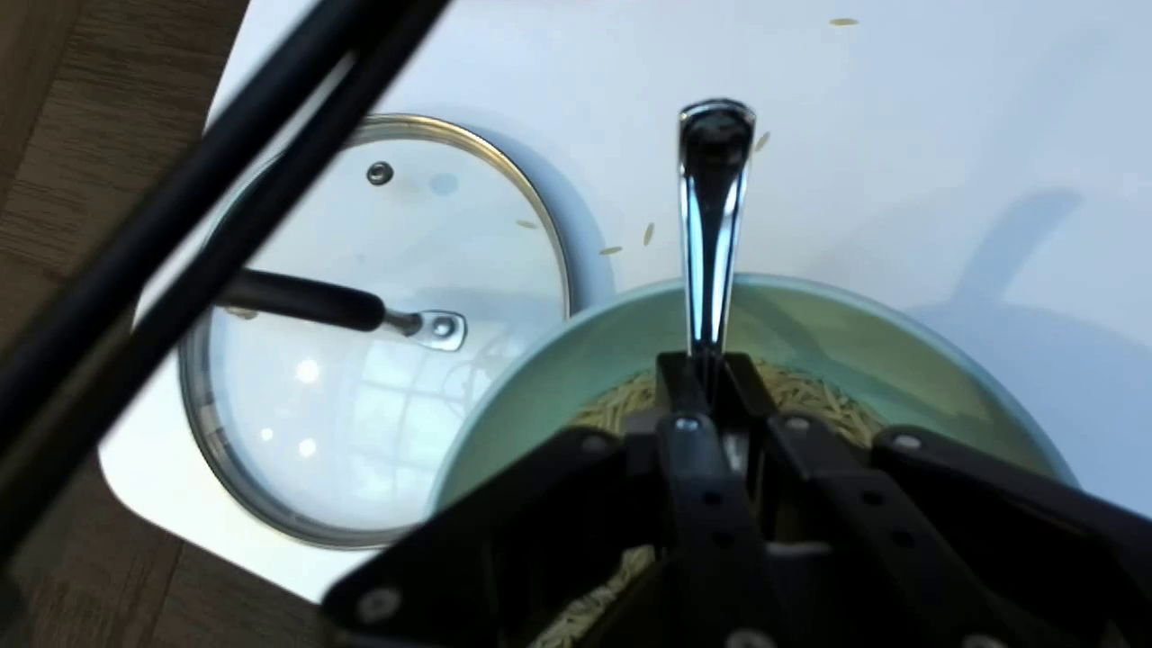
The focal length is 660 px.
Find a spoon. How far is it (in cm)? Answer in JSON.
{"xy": [708, 225], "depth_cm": 15.6}
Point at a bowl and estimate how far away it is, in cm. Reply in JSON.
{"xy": [926, 378], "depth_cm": 17.5}
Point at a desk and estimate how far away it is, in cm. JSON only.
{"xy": [901, 144], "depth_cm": 22.7}
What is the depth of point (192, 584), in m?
1.047
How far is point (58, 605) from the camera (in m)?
1.112
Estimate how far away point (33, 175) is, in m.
1.220
